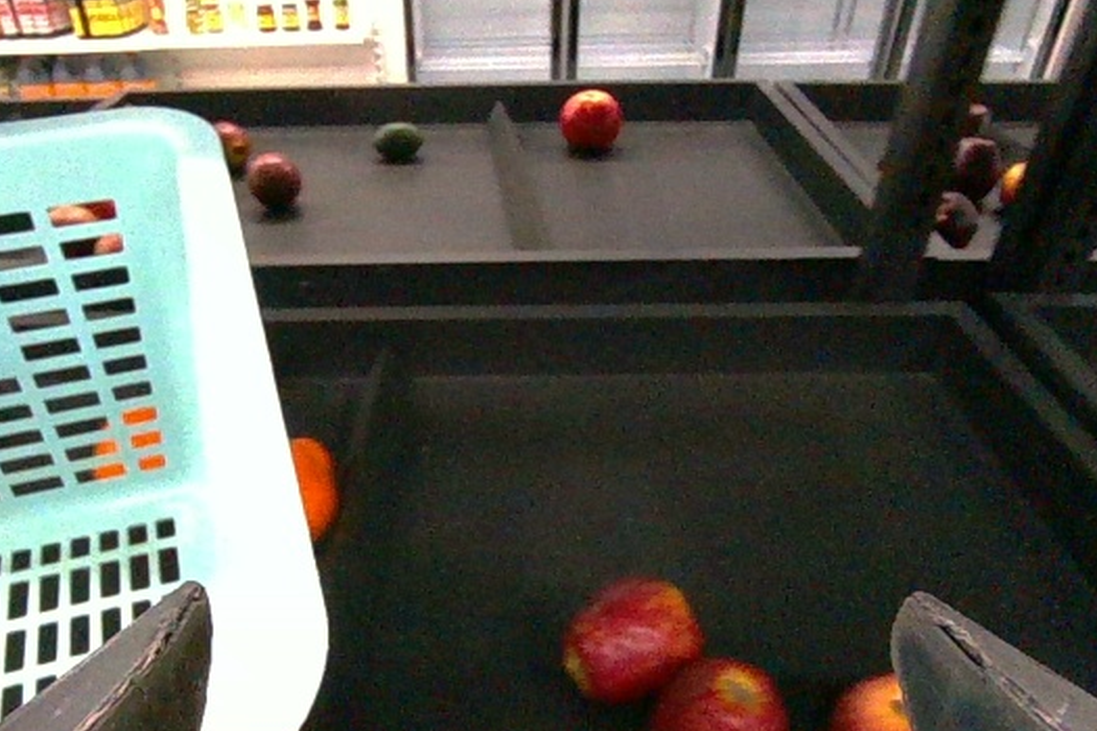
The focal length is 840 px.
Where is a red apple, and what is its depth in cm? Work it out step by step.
Position in the image: (588, 120)
Edge pixels: (558, 123), (621, 123)
Apparent span = 621 - 558 = 63 px
Actual span ~ 8.4 cm
Depth = focal length * actual span / apparent span = 840 * 8.4 / 63 = 112.0 cm
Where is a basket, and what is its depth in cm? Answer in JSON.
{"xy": [26, 445], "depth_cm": 39.3}
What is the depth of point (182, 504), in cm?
42.7
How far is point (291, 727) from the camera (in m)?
0.156
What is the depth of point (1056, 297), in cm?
83.9
